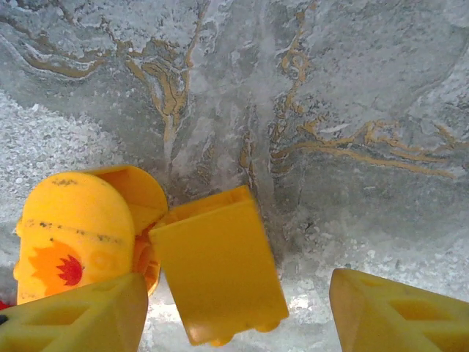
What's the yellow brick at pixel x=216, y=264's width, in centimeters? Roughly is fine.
Approx. 3 cm.
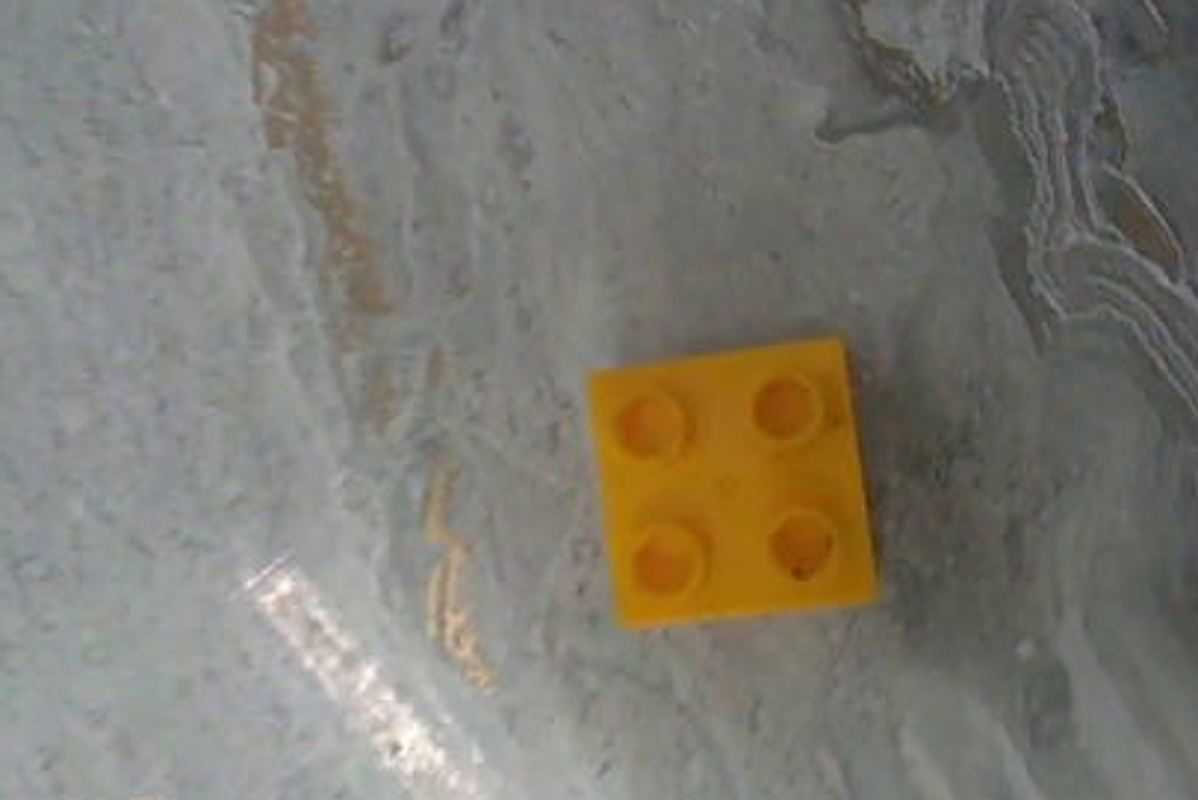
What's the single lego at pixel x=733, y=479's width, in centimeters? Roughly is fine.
Approx. 3 cm.
